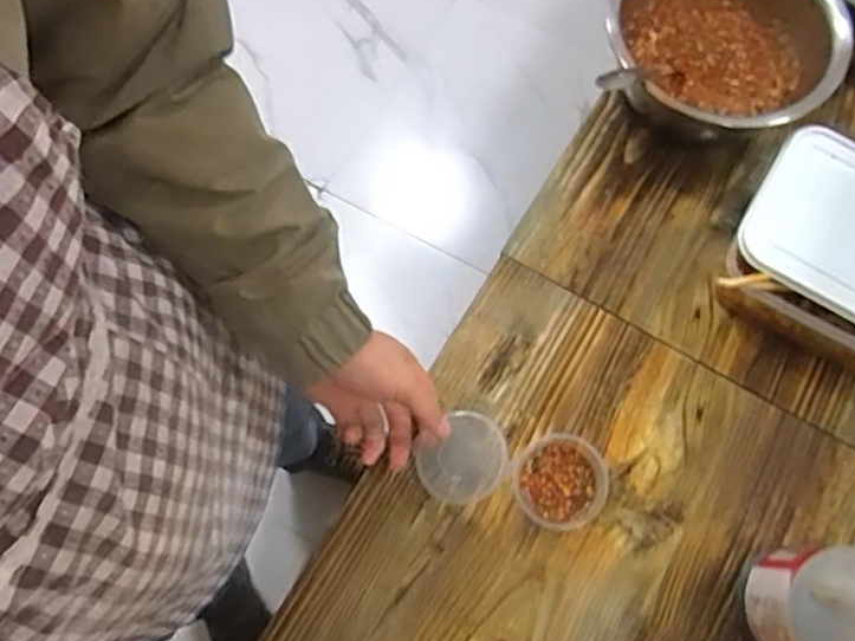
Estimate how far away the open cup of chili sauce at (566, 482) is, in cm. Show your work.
Opposite edges: (510, 482), (609, 482)
Real span ≈ 8.2 cm
Apparent span = 609 − 510 = 99 px
Focal length ≈ 710 px
Depth = focal length × real span / apparent span = 710 × 8.2 / 99 = 58.8 cm
